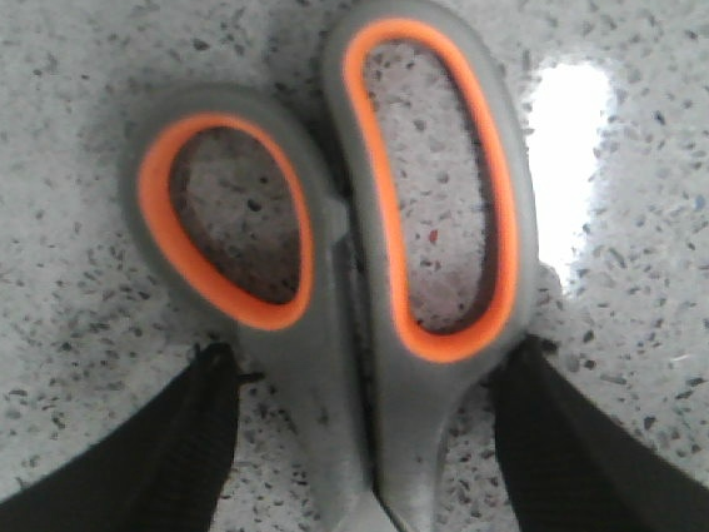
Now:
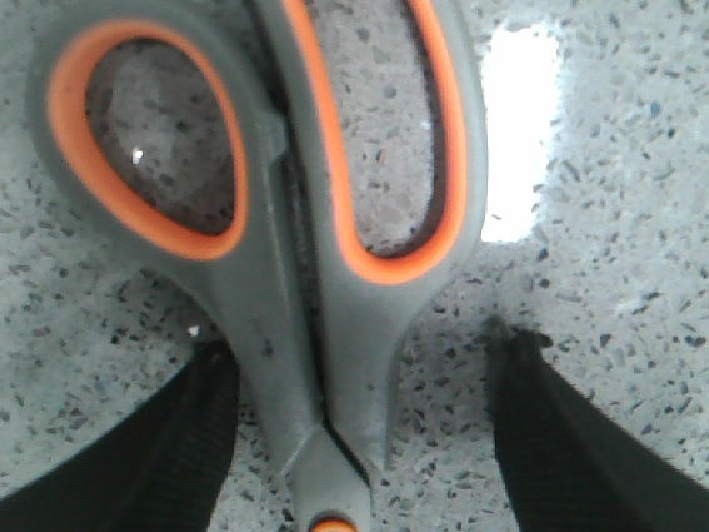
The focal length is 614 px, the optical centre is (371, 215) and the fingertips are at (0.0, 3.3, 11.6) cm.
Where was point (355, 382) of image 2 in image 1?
[404, 454]
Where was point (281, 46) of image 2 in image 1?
[347, 138]
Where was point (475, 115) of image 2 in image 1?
[525, 203]
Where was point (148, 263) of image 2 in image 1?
[216, 328]
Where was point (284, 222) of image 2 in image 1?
[343, 296]
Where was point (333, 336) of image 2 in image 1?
[384, 409]
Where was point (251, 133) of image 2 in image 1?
[318, 217]
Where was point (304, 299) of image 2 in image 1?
[358, 369]
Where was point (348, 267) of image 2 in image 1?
[401, 344]
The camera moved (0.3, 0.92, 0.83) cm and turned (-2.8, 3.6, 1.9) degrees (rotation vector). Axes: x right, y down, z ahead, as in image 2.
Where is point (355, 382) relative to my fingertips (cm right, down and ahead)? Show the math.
Match in image 1: (404, 454)
Lens distortion: small
With the camera's turn undone = (404, 454) rotated by (2.8, -3.6, -1.9) degrees = (372, 419)
Shift in y = 419 - 382 = 37 px
Pixels from centre = 419 - 215 = 204 px
Depth = (focal length * move down - pixels from centre * move ahead) / shift = (614 * 0.92 - 204 * 0.83) / 37 = (564.88 - 169.32) / 37 = 395.56 / 37 = 10.7 cm
Right of the camera = (x - centre x) * depth / focal length = (355 - 371) * 10.7 / 614 = -0.3 cm
Down from the camera = (y - centre y) * depth / focal length = (382 - 215) * 10.7 / 614 = 2.9 cm
Offset = (right, down, depth) - fingertips = (-0.3, 2.9, 10.7) - (0.0, 3.3, 11.6) = (-0.3, -0.4, -0.9) cm
Between the fingers? yes
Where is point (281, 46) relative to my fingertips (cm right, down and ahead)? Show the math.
Match in image 1: (347, 138)
Lens distortion: small
With the camera's turn undone = (347, 138) rotated by (2.8, -3.6, -1.9) degrees = (305, 108)
Shift in y = 108 - 46 = 62 px
Pixels from centre = 108 - 215 = -107 px
Depth = (focal length * move down - pixels from centre * move ahead) / shift = (614 * 0.92 - (-107) * 0.83) / 62 = (564.88 - (-88.81)) / 62 = 653.69 / 62 = 10.5 cm
Right of the camera = (x - centre x) * depth / focal length = (281 - 371) * 10.5 / 614 = -1.5 cm
Down from the camera = (y - centre y) * depth / focal length = (46 - 215) * 10.5 / 614 = -2.9 cm
Offset = (right, down, depth) - fingertips = (-1.5, -2.9, 10.5) - (0.0, 3.3, 11.6) = (-1.5, -6.2, -1.1) cm
Between the fingers? no
